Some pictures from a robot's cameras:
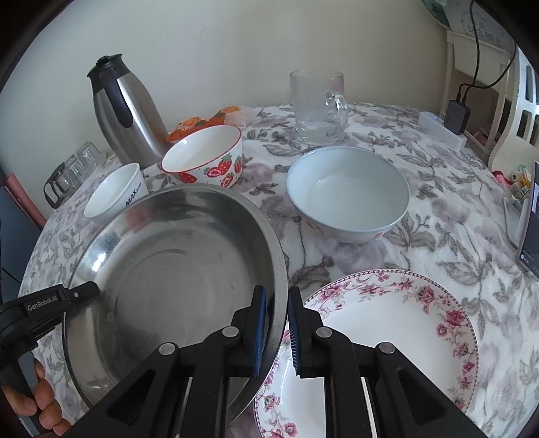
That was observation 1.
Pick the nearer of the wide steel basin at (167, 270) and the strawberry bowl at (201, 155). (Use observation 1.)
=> The wide steel basin, it seems.
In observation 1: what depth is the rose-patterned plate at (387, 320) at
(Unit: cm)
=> The camera is 14.6 cm from the rose-patterned plate at (387, 320).
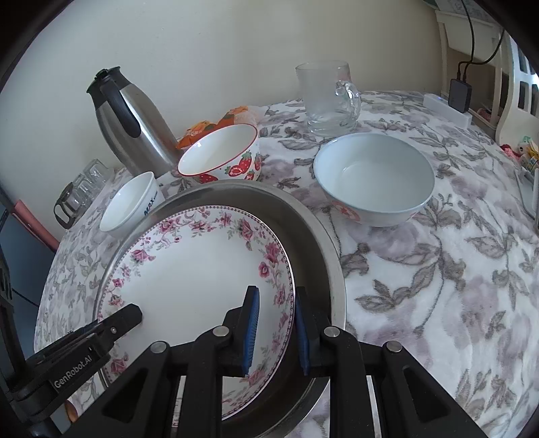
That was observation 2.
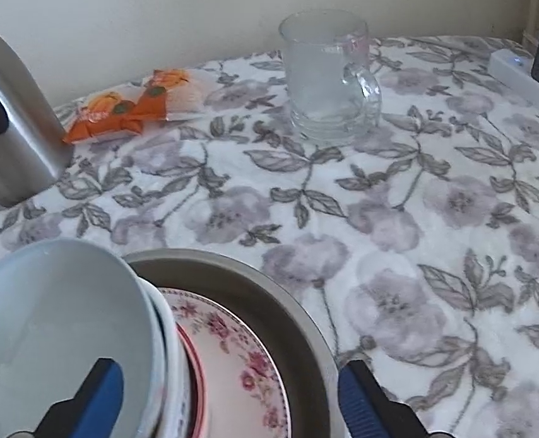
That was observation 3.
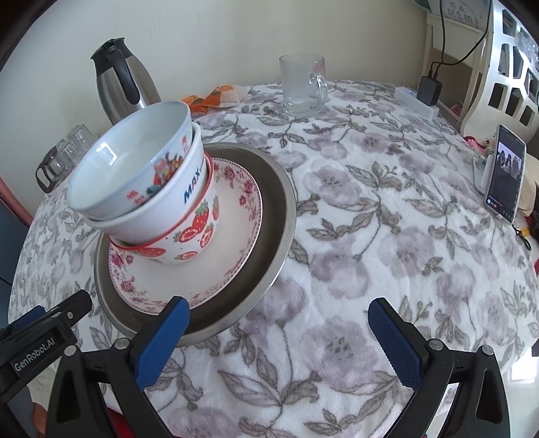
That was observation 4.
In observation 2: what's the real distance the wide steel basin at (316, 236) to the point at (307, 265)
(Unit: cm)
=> Looks like 2.0 cm.
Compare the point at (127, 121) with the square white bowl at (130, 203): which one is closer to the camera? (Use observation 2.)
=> The closer one is the point at (127, 121).
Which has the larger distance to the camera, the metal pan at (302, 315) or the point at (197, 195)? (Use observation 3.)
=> The point at (197, 195), I'd say.
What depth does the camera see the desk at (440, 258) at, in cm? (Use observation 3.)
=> 28.7 cm, roughly.
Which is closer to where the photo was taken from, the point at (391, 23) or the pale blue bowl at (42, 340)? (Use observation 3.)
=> Pretty sure it's the pale blue bowl at (42, 340).
